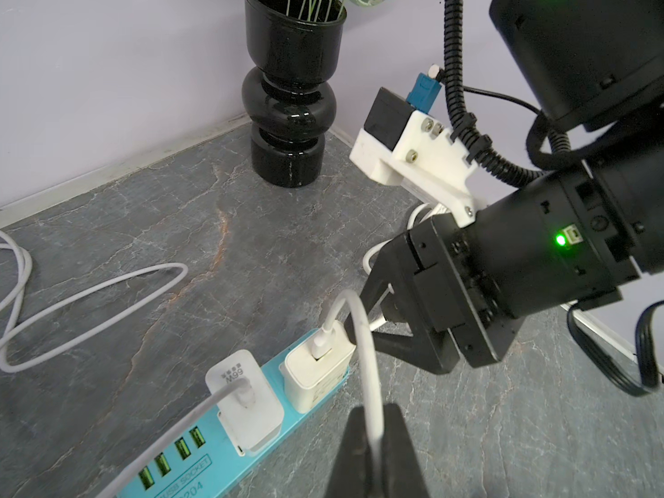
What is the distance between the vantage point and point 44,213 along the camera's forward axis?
12.96 inches

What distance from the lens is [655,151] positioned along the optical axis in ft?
0.287

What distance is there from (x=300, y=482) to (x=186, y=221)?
262 millimetres

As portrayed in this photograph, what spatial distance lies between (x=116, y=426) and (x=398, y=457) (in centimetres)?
25.4

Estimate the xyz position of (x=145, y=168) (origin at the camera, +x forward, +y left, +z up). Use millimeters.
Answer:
(381, 213, 87)

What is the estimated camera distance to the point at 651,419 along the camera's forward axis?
298 mm

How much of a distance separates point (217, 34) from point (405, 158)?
0.363 metres

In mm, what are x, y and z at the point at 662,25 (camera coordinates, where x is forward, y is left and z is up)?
(78, -97, 62)

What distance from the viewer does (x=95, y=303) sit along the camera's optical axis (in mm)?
288

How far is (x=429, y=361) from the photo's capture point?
0.141 metres

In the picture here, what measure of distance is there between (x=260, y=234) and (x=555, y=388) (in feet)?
1.190

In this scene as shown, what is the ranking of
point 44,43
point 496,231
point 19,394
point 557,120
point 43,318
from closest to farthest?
point 557,120
point 496,231
point 19,394
point 43,318
point 44,43

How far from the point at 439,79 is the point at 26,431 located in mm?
341

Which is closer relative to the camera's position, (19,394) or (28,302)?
(19,394)

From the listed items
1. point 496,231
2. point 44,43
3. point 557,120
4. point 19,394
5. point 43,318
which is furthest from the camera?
point 44,43

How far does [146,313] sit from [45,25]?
24.7cm

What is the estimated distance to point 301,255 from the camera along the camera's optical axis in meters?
0.350

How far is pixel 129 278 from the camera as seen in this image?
1.000 feet

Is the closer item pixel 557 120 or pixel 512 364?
pixel 557 120

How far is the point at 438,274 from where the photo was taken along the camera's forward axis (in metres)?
0.123

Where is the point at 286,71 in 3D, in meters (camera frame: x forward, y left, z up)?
(0.293, 0.041, 0.156)

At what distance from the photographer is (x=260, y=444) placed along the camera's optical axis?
0.187 metres
